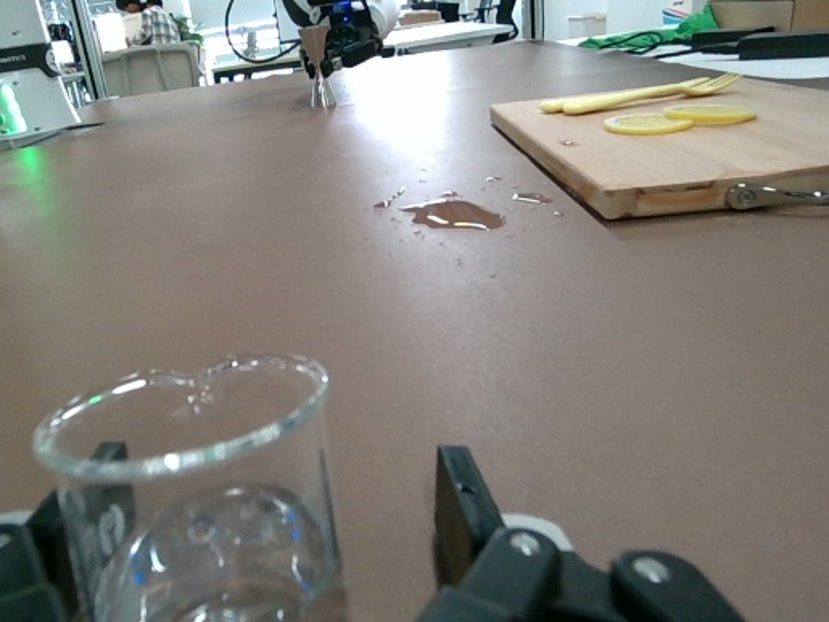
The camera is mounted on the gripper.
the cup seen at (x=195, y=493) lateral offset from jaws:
left: 1.6 cm
